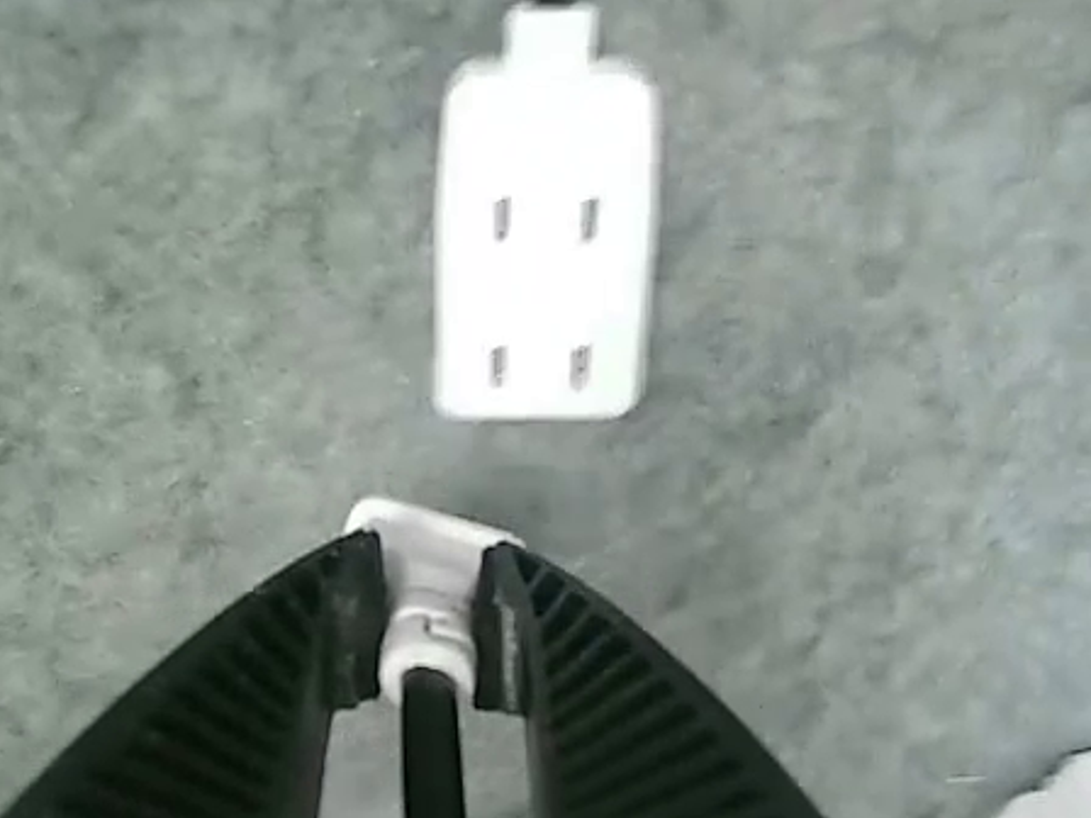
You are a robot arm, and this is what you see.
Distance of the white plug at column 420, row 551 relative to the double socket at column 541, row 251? The distance of the double socket at column 541, row 251 from the white plug at column 420, row 551 is about 4 centimeters.
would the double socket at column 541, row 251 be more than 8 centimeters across No.
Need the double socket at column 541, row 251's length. The estimated length of the double socket at column 541, row 251 is 6 centimeters.
